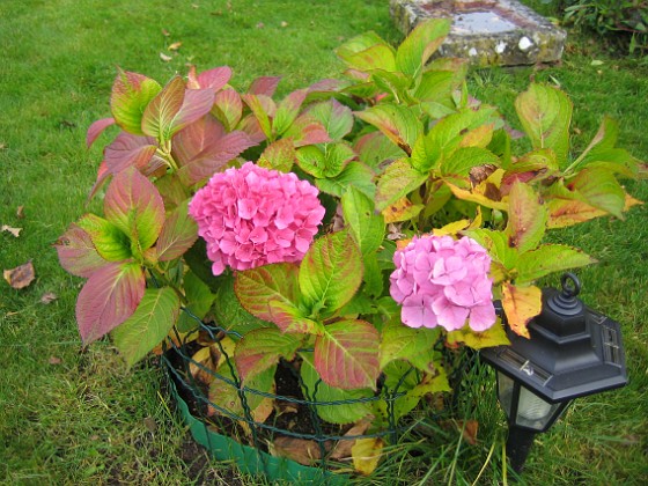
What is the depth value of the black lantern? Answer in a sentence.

The distance from the camera to the black lantern is 41.6 inches.

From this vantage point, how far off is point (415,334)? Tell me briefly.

Judging by eye, point (415,334) is 41.9 inches from the camera.

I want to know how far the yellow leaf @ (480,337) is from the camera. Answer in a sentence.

The distance from the camera to the yellow leaf @ (480,337) is 42.2 inches.

